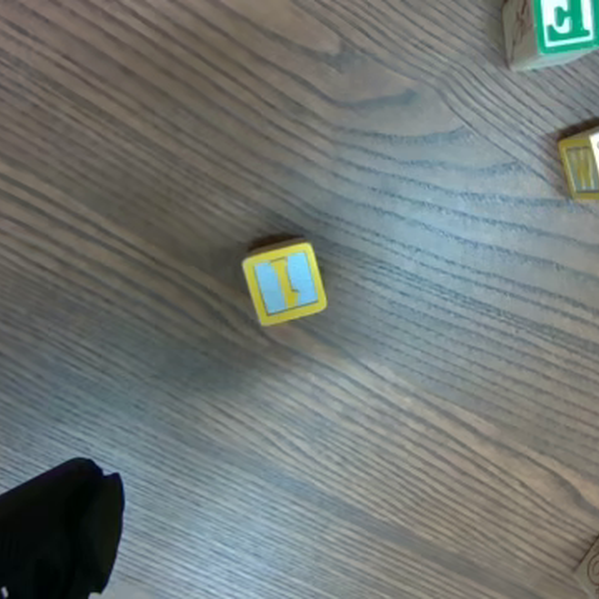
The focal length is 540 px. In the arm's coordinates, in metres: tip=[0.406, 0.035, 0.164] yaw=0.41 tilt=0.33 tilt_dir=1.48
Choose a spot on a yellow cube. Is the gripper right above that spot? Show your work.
Yellow cube: at (285, 285)
Where the gripper would land: (311, 312)
Error right in the picture: about -0.012 m
Error up in the picture: about 0.017 m
Picture right, in the arm's axes = (cos(yaw), sin(yaw)) = (cos(0.41), sin(0.41)) = (0.917, 0.399)
Picture up, in the arm's axes = (-sin(yaw), cos(yaw)) = (-0.399, 0.917)
Move = error right * picture right + error up * picture up = -0.012 * (0.917, 0.399) + 0.017 * (-0.399, 0.917) = (-0.018, 0.011) m
Goal = tip + move = (0.406, 0.035) + (-0.018, 0.011) = (0.388, 0.046) m
Distance to move = sqrt((-0.018)^2 + 0.011^2) = 0.021 m
Lined up (within 0.02 m)? 0.021 >= 0.02, so no
